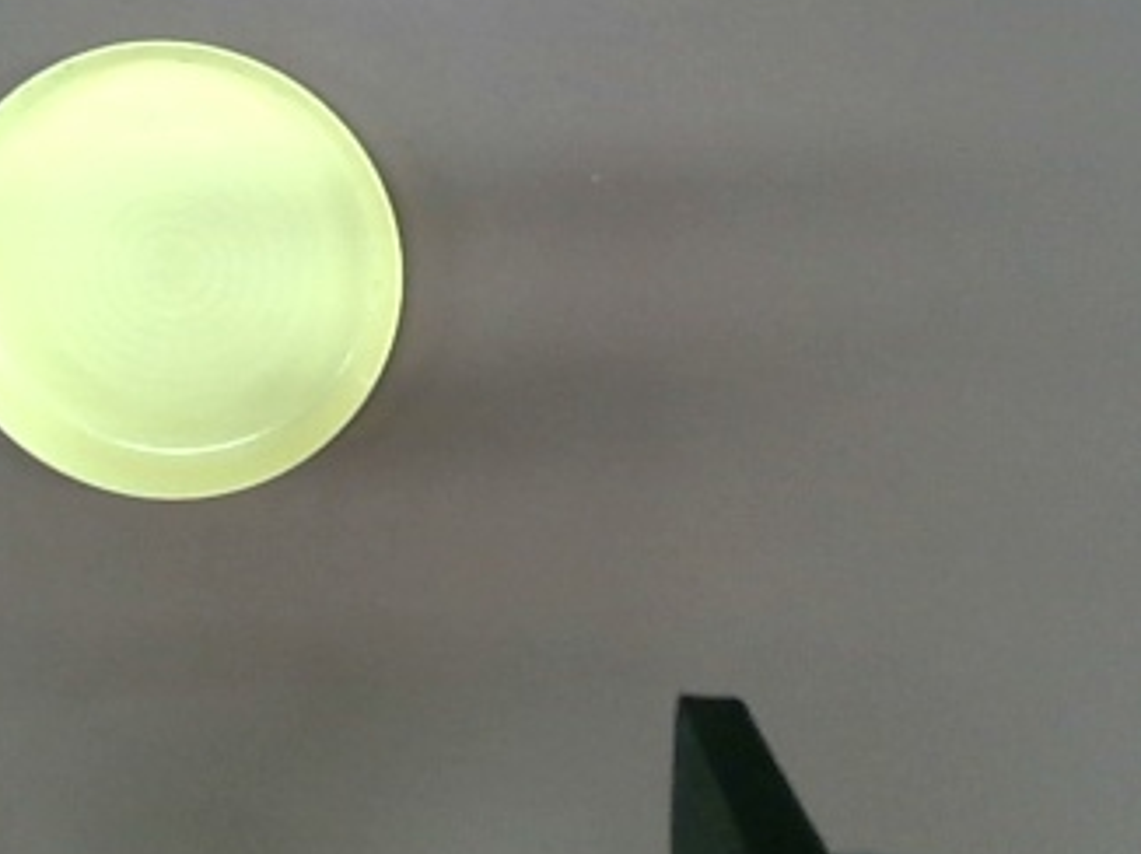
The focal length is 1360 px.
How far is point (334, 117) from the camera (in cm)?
52.5
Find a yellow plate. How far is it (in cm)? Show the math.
Pixel: (169, 278)
Endpoints: (166, 43), (166, 495)
Apparent size = 495 - 43 = 452 px
True size ≈ 18.2 cm
Distance from the camera = focal length × true size / apparent size = 1360 × 18.2 / 452 = 54.8 cm
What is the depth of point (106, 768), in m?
0.591
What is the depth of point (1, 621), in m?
0.578
